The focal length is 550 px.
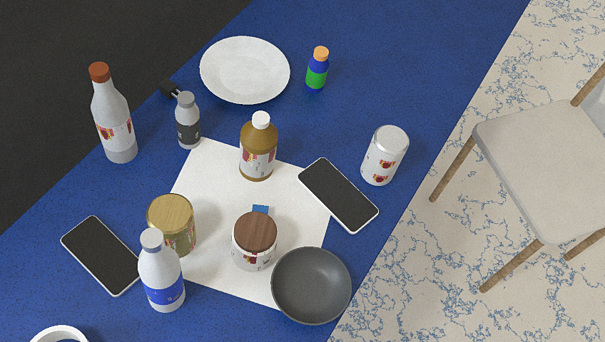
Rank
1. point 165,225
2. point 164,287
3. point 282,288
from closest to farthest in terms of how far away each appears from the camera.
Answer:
point 164,287 < point 165,225 < point 282,288

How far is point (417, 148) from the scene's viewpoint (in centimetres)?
113.5

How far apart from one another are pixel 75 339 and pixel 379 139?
604mm

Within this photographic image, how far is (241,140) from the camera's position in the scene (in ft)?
3.155

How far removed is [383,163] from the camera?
39.46 inches

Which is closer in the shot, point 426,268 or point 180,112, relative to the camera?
point 180,112

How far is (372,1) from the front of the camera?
4.442ft

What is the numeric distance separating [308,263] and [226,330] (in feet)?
0.592

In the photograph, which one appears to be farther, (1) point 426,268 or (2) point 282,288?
(1) point 426,268

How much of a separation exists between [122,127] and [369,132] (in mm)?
492

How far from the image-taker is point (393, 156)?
0.980 meters

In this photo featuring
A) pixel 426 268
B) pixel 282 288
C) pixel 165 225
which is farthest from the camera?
pixel 426 268

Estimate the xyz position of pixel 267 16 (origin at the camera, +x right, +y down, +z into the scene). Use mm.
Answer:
(-81, -364, 1283)

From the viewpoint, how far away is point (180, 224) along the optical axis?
860 mm

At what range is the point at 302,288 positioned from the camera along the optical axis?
94.1cm

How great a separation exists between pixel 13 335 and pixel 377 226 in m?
0.636

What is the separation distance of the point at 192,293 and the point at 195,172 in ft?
0.777

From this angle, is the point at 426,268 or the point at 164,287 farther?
the point at 426,268

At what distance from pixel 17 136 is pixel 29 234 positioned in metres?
0.400

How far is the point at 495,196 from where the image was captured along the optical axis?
7.042ft

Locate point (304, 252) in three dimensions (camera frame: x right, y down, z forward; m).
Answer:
(0.004, 0.143, 0.954)

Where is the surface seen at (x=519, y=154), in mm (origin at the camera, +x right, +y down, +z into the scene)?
(666, -49, 1681)

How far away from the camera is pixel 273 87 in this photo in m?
1.158
